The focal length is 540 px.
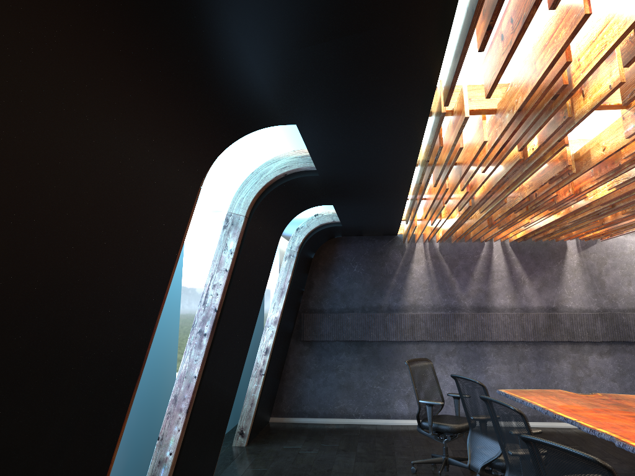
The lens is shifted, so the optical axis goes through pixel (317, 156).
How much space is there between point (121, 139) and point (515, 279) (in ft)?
27.0

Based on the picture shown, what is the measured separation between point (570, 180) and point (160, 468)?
13.9 feet

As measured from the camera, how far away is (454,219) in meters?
7.13

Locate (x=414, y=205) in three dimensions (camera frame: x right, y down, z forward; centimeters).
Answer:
(115, 58, 642)

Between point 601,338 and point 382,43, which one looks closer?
point 382,43

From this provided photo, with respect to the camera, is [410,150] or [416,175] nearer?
[410,150]

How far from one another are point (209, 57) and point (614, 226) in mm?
7143

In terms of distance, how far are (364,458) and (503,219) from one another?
3.50 m

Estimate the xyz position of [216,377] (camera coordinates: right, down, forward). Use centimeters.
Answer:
(-95, 208, 513)

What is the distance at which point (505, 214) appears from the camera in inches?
262

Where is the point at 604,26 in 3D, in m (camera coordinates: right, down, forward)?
(1.25, -0.57, 2.36)

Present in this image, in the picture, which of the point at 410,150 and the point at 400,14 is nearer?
the point at 400,14

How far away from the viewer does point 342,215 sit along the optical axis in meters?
7.29

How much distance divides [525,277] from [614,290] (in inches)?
55.8

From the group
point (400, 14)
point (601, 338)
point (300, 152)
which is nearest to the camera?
point (400, 14)

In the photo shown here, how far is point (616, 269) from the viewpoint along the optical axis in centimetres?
910

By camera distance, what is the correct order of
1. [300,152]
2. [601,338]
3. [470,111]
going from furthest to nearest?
1. [601,338]
2. [300,152]
3. [470,111]

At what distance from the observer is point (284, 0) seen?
2201 mm

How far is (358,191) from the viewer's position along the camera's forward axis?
5.77m

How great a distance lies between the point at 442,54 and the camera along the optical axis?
8.73ft

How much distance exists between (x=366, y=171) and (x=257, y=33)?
105 inches

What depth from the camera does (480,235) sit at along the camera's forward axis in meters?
8.63

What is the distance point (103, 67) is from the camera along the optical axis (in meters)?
2.21
